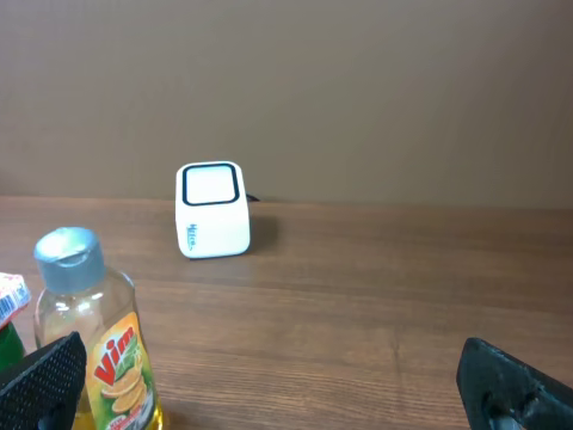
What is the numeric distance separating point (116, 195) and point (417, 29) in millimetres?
539

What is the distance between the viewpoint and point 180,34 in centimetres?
54.1

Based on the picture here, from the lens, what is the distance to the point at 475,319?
15.18 inches

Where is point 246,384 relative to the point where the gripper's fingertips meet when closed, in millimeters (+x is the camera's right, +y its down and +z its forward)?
(-29, 103, 220)

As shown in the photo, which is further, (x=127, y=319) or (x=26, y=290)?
(x=26, y=290)

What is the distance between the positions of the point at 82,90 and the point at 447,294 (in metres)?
0.590

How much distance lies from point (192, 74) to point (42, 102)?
10.16 inches

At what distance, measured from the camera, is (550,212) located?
60.4cm

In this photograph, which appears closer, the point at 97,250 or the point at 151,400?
the point at 97,250

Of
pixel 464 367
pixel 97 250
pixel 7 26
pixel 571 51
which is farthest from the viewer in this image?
pixel 7 26

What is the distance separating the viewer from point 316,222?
0.575 m

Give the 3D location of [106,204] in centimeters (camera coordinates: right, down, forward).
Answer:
(-30.3, -1.7, 64.1)

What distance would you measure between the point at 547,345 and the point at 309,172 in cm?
38.0

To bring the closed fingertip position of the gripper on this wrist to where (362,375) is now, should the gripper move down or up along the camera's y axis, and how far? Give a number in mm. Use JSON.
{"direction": "down", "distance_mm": 99}

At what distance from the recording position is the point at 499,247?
0.509 metres

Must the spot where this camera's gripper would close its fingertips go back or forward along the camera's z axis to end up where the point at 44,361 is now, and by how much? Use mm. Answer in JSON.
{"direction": "back", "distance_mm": 18}

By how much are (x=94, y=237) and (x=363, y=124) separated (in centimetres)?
45.7

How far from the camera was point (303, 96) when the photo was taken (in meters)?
0.566

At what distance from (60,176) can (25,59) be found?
192mm

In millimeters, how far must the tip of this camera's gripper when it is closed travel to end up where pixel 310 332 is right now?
286

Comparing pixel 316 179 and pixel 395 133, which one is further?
pixel 316 179

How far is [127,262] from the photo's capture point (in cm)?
48.4

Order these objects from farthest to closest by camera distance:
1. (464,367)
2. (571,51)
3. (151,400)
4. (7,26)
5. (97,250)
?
(7,26) > (571,51) > (151,400) > (97,250) > (464,367)

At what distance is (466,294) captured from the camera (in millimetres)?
421

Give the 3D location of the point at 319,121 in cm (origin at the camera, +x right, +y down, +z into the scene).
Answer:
(4.9, -14.0, 58.2)

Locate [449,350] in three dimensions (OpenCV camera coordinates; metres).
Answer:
(0.145, 0.120, 0.348)

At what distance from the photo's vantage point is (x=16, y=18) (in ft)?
1.801
